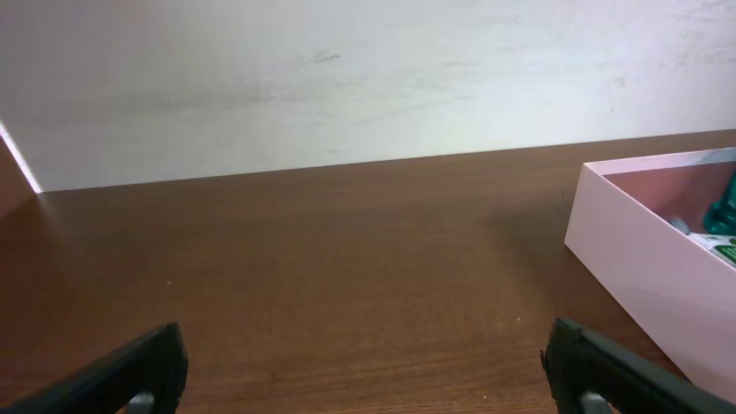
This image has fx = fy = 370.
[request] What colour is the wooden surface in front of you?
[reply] The wooden surface is dark brown.
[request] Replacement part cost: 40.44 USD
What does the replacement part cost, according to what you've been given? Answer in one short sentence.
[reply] The replacement part costs 40.44 USD.
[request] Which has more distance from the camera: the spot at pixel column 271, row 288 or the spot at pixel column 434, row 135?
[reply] spot at pixel column 434, row 135
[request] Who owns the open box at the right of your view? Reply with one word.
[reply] Unknown
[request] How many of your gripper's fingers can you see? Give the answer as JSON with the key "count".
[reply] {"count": 2}
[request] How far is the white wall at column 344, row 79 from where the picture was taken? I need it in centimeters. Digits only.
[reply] 57.0
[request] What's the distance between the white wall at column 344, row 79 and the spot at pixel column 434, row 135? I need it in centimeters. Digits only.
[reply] 17.0
